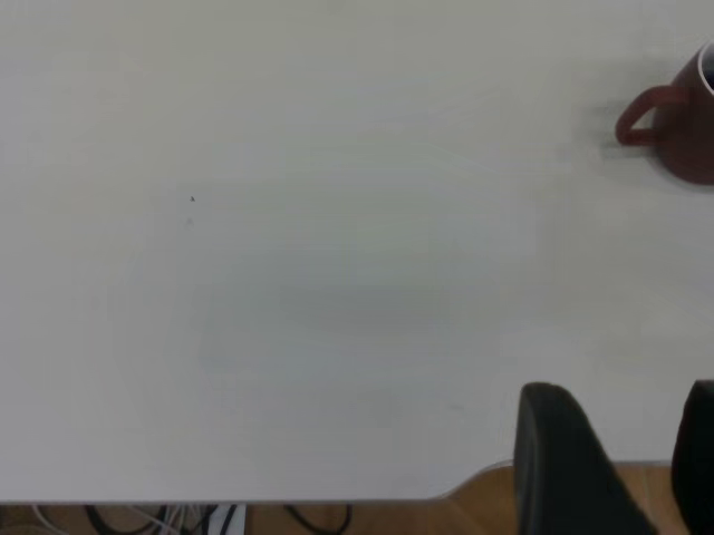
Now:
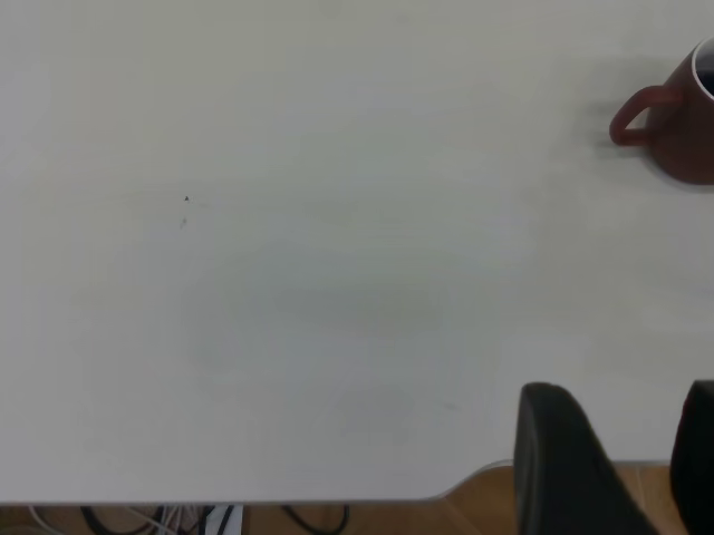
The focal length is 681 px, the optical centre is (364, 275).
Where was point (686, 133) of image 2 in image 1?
[692, 133]
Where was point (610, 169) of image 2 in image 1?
[615, 170]
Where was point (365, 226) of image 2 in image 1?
[368, 226]
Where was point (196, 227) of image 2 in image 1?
[200, 226]
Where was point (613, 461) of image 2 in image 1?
[614, 461]
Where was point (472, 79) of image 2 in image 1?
[477, 79]
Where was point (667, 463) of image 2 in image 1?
[669, 462]
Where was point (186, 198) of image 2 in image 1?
[190, 197]
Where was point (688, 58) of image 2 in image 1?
[695, 58]
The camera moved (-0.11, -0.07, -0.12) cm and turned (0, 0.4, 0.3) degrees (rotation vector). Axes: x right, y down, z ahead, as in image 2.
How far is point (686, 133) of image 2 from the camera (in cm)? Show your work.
Match in image 1: (692, 133)
Lens distortion: small
Without the rotation = (692, 133) rotated by (0, -0.4, -0.3) degrees = (685, 132)
Shift in x = 685 − 686 = -1 px, too small to triangulate
Depth ≈ 52.0 cm
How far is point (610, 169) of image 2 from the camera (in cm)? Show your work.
Match in image 1: (615, 170)
Lens distortion: small
Without the rotation = (615, 170) rotated by (0, -0.4, -0.3) degrees = (609, 169)
Shift in x = 609 − 610 = -1 px, too small to triangulate
Depth ≈ 57.1 cm
